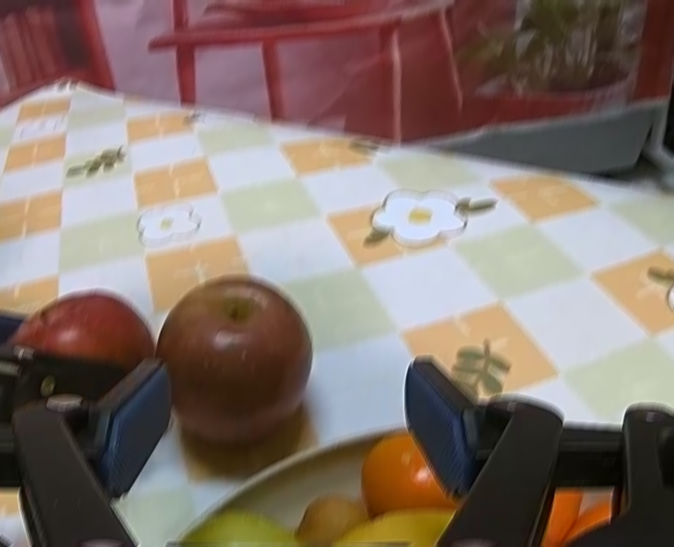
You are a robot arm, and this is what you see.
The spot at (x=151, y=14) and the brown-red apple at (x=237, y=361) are 28 inches apart.
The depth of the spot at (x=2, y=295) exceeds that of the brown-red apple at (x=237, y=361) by 5 inches.
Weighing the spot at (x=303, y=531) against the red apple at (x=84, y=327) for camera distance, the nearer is the spot at (x=303, y=531).
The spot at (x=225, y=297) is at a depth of 10 inches.
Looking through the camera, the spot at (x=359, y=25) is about 35 inches away.
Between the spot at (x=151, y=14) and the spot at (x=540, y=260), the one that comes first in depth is the spot at (x=540, y=260).
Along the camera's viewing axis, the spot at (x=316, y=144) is 18 inches out.
